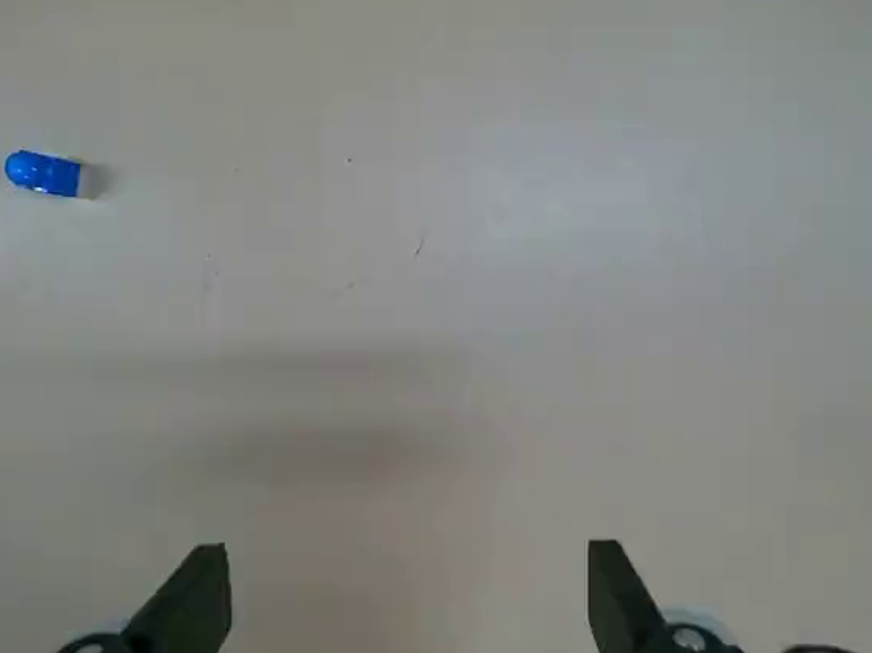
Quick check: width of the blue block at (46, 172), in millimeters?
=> 31 mm
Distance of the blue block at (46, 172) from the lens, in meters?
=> 0.494 m
